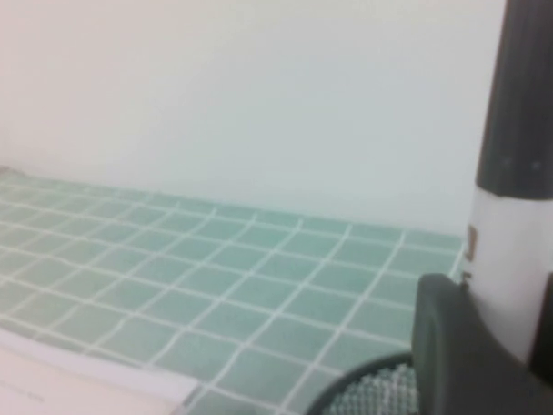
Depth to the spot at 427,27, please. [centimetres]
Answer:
43.6 centimetres
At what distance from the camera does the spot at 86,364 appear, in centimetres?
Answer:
36.6 centimetres
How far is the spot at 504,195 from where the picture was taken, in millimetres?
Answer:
103 millimetres
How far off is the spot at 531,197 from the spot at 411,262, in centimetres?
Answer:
36.7 centimetres
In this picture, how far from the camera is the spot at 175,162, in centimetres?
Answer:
60.8 centimetres
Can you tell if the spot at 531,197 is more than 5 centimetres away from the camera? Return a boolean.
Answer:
true
